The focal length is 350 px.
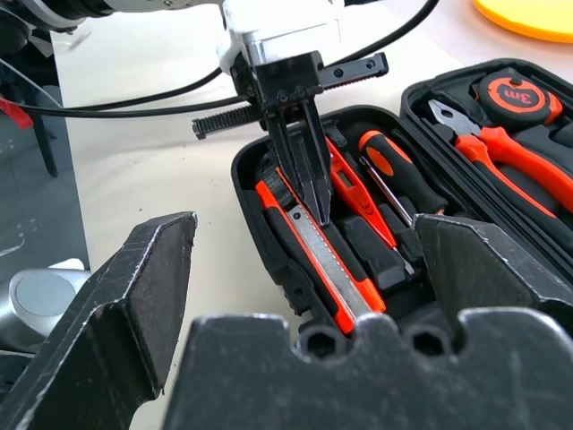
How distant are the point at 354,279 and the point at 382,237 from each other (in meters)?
0.04

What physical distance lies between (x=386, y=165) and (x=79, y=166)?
25.0 cm

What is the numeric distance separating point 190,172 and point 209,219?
5.1 cm

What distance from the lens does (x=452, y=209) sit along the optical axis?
0.23 m

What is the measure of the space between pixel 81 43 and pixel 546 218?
48.8 centimetres

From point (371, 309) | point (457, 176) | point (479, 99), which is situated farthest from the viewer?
point (479, 99)

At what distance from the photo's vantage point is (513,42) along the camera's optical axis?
15.32 inches

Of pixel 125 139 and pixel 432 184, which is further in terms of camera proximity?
pixel 125 139

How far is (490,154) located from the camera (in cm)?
26.1

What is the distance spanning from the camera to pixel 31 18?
26.8 cm

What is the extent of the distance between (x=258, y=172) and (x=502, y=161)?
0.584ft

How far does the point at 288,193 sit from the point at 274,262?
5.3 cm

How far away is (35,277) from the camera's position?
38.3cm

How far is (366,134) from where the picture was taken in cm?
27.3

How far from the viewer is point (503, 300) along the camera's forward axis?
2.55 inches

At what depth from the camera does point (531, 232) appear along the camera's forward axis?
0.21 m

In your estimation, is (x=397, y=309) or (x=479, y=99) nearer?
(x=397, y=309)

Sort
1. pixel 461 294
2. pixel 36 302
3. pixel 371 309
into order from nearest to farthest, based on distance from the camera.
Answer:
pixel 461 294, pixel 371 309, pixel 36 302

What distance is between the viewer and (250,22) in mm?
146

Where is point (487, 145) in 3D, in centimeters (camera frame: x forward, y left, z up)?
(26.1, -15.0, 4.9)

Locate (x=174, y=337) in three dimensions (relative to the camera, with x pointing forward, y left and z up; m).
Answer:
(0.079, 0.024, -0.028)

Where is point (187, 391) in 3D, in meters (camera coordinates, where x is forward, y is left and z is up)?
(0.042, 0.012, -0.022)
